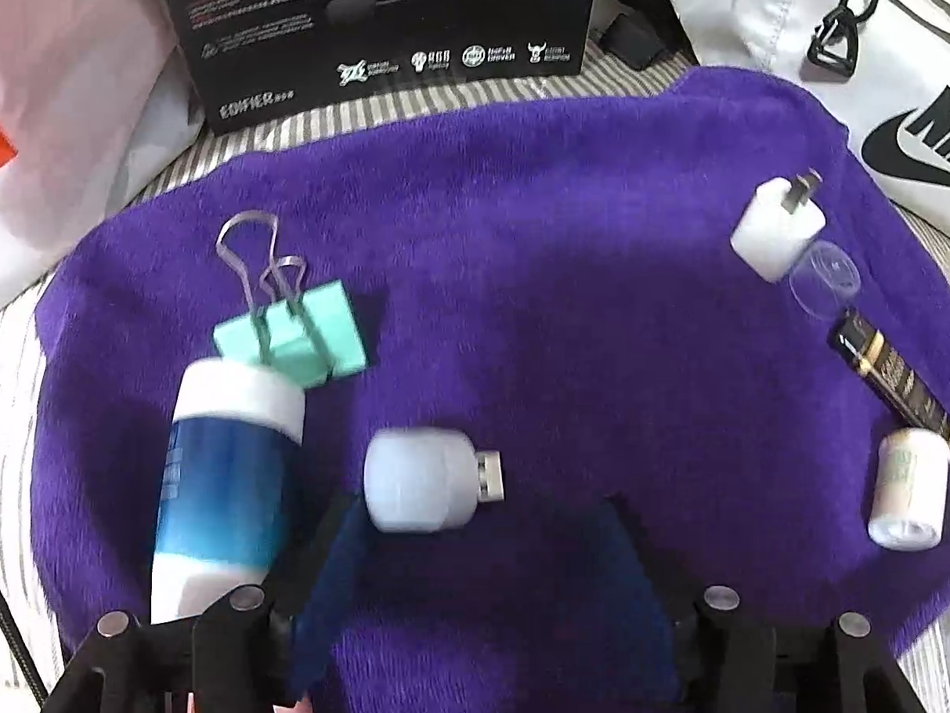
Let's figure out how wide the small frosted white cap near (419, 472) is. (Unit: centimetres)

2.7 cm.

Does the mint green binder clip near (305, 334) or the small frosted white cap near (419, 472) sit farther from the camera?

The mint green binder clip.

